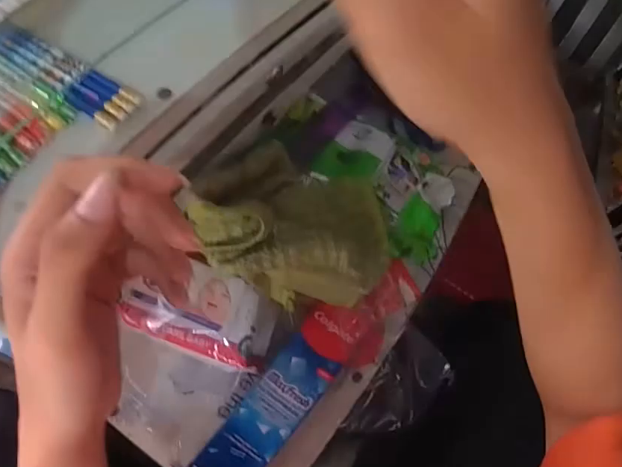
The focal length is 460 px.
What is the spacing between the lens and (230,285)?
0.418 meters

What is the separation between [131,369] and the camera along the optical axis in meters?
0.390

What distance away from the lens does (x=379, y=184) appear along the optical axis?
480 mm

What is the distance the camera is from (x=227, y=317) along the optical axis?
1.340 ft

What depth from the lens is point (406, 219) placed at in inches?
19.39

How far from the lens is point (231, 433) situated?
354 mm

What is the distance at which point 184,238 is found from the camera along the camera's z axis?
0.564ft

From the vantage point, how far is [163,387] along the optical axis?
0.394 meters

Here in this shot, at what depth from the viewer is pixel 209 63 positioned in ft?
1.051
